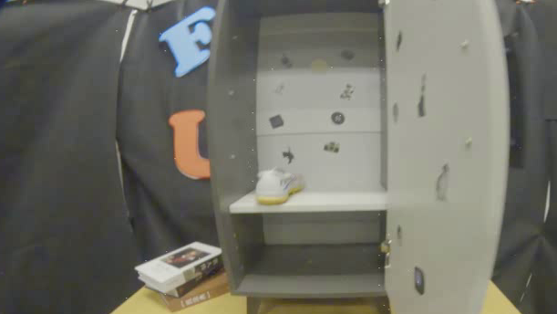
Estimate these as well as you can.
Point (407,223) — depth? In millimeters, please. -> About 396 mm.
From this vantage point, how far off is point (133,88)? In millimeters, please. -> Point (133,88) sits about 1199 mm away.
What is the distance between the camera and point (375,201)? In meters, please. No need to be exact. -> Somewhere near 0.57 m.
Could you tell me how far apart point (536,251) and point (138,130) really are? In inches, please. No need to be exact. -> About 73 in.
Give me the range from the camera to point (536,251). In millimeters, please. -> Its depth is about 837 mm.
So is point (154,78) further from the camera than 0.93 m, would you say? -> yes
